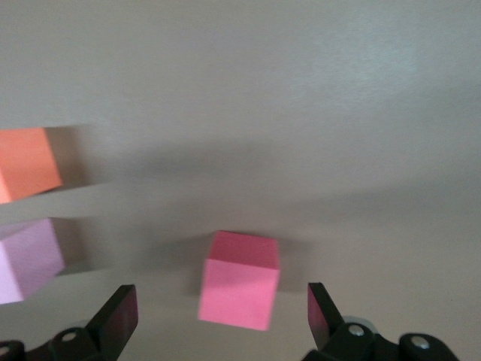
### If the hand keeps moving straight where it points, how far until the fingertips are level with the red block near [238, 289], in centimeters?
Something like 7.2 cm.

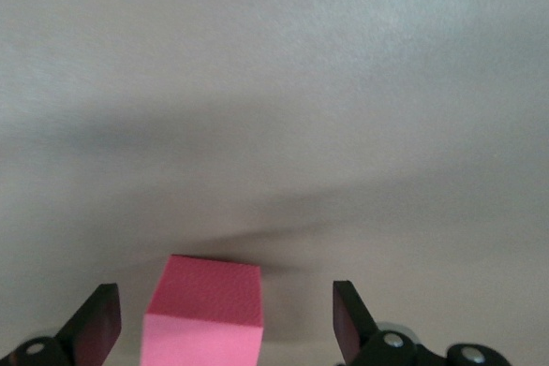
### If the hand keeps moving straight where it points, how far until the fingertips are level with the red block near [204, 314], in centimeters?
Something like 2.0 cm.

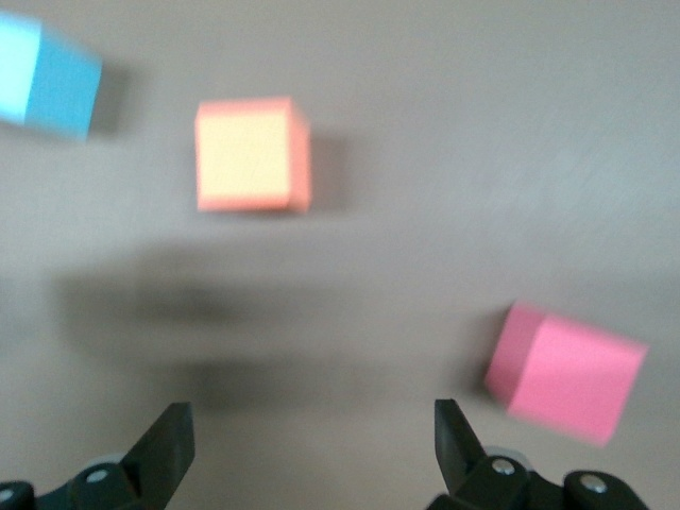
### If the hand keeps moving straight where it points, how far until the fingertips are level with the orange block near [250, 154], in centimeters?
Something like 9.8 cm.

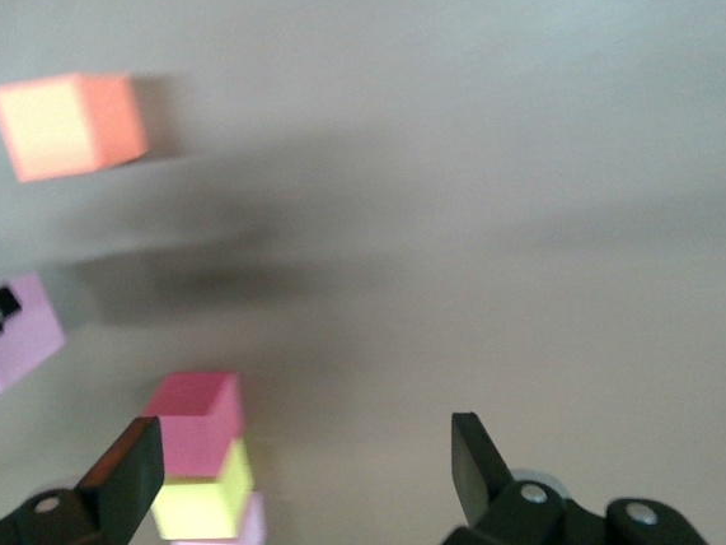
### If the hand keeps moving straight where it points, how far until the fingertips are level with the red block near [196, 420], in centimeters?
Something like 20.2 cm.

